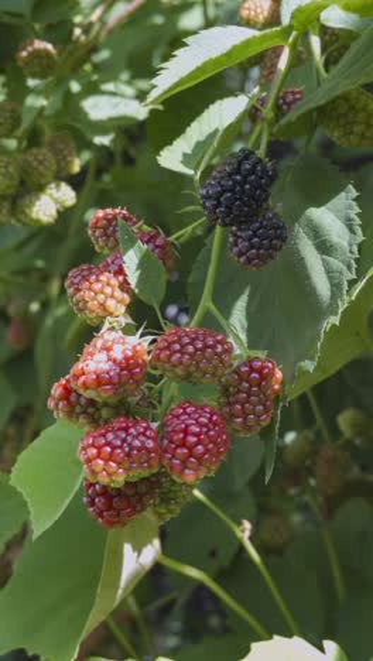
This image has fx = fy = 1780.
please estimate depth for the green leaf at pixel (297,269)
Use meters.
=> 0.518m
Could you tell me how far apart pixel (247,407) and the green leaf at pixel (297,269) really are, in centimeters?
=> 6.6cm
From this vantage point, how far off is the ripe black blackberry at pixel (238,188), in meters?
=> 0.493m
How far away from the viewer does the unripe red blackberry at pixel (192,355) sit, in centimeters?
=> 46.0cm
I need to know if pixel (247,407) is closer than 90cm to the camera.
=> yes
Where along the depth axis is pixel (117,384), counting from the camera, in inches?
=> 18.1in
